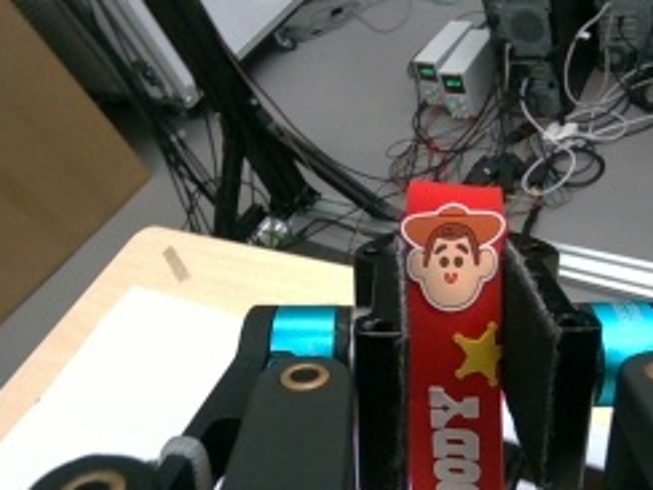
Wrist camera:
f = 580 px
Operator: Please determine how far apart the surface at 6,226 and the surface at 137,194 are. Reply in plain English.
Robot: Estimated: 0.40 m.
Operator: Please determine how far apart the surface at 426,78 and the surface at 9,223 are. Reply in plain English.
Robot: Estimated: 1.25 m.
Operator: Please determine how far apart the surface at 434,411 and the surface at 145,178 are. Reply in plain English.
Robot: Estimated: 2.06 m.
